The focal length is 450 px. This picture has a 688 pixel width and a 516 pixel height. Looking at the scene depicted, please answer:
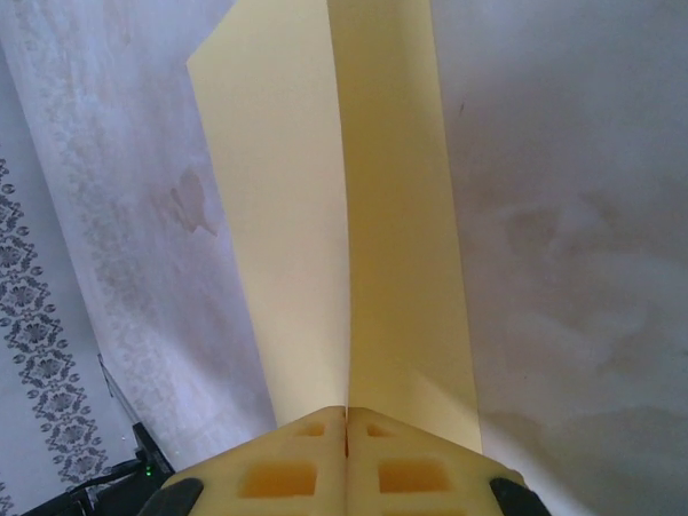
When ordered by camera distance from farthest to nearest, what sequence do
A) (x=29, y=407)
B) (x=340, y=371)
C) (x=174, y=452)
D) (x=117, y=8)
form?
(x=29, y=407)
(x=174, y=452)
(x=117, y=8)
(x=340, y=371)

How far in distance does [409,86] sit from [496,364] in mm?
55

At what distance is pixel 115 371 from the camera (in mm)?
583

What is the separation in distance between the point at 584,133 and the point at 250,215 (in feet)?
0.343

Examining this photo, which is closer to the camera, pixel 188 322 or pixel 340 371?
pixel 340 371

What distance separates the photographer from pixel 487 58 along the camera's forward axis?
0.232 feet

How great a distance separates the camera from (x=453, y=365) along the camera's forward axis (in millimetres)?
94

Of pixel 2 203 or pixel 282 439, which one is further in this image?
pixel 2 203

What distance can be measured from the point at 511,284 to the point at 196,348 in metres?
0.209

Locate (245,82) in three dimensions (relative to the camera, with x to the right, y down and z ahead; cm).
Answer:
(-2.7, -4.8, 12.4)

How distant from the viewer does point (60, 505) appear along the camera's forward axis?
408 millimetres

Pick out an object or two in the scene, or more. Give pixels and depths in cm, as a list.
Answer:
- sheet (319, 211): 11.4 cm

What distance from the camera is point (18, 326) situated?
2.069 feet

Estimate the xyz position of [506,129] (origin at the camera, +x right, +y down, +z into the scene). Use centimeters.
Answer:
(2.6, -2.0, 7.2)

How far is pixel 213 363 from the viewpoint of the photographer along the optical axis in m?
0.232

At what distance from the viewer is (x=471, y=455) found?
2.75 inches

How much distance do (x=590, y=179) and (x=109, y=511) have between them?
0.511 meters

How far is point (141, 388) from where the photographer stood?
457 mm
